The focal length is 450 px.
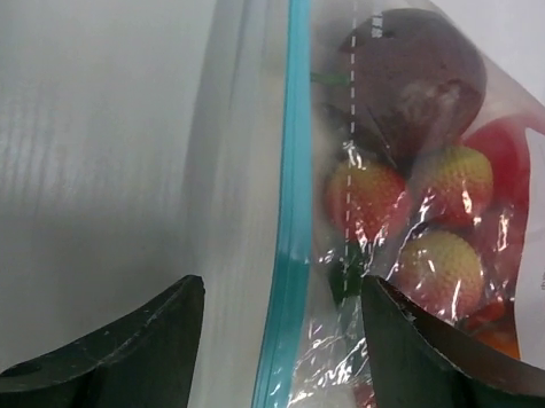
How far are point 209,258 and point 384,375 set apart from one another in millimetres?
73

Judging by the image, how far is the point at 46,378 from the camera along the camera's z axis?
2.62 inches

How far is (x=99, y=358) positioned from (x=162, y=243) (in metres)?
0.06

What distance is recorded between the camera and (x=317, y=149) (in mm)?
179

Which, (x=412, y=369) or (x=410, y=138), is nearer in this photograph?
(x=412, y=369)

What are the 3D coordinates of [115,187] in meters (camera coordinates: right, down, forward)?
(-0.044, -0.005, 0.129)

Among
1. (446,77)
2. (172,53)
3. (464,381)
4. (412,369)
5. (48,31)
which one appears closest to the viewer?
(464,381)

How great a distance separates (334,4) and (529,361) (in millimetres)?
161

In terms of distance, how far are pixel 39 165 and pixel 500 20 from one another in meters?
0.33

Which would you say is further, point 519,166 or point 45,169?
point 519,166

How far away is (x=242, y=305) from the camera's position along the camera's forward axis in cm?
17.4

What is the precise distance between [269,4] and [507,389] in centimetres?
14.3

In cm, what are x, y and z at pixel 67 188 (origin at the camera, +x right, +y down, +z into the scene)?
(-5.4, -0.4, 12.0)

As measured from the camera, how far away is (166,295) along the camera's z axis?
0.401 feet

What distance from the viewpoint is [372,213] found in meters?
0.17

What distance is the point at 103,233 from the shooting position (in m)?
0.13

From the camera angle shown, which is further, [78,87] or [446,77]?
[446,77]

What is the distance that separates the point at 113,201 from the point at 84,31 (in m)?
0.04

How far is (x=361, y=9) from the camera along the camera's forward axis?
7.77 inches

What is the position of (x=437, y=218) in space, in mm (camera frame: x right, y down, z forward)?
(65, 6, 174)

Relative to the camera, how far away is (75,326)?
126 millimetres

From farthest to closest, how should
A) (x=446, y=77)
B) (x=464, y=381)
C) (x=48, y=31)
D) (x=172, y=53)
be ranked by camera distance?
(x=446, y=77), (x=172, y=53), (x=48, y=31), (x=464, y=381)

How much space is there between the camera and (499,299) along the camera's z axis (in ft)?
0.57
